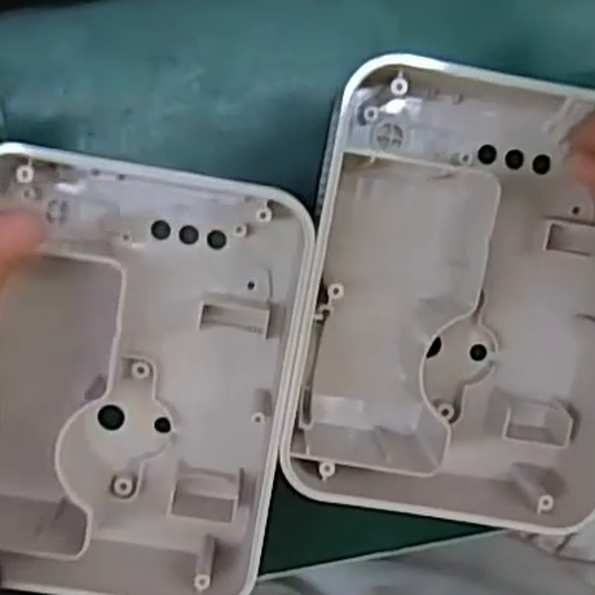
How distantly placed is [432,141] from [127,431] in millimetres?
136

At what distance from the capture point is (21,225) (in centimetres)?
20.4

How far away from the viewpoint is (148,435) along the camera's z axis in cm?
28.1

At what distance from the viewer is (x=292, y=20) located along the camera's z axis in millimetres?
271

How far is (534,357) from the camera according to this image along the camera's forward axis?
28.4cm

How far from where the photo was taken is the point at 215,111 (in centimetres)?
27.6

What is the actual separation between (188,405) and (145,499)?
0.034 metres

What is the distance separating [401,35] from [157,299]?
11.4cm

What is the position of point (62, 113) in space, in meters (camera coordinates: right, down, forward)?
(-0.075, -0.059, 0.272)

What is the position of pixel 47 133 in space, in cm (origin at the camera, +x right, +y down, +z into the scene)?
(-8.0, -5.2, 27.3)

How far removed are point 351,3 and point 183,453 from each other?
0.154 meters

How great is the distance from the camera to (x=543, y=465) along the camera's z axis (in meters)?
0.286

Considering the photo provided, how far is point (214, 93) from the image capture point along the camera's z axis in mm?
274

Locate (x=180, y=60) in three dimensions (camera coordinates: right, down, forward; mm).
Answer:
(-37, -75, 272)

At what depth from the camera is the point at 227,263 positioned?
27.6 cm

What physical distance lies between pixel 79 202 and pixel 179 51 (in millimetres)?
57

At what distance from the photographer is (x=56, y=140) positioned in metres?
0.274

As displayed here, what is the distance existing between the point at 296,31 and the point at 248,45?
16mm
